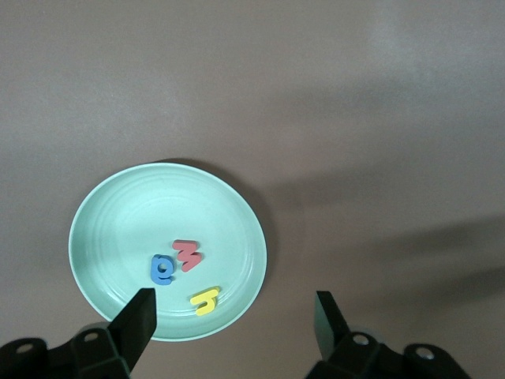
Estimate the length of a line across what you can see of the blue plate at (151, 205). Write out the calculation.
Actual span ~ 19.7 cm
Edges: (76, 212), (259, 288)
Span in pixels = sqrt((259 - 76)**2 + (288 - 212)**2) = 198 px
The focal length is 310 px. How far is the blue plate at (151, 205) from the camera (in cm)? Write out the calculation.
Distance from the camera = focal length * actual span / span in pixels = 310 * 19.7 / 198 = 30.8 cm
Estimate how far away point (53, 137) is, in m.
0.299
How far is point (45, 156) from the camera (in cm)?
30.3
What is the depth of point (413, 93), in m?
0.306
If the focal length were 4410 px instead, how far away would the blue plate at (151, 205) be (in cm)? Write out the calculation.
Distance from the camera = focal length * actual span / span in pixels = 4410 * 19.7 / 198 = 438.8 cm
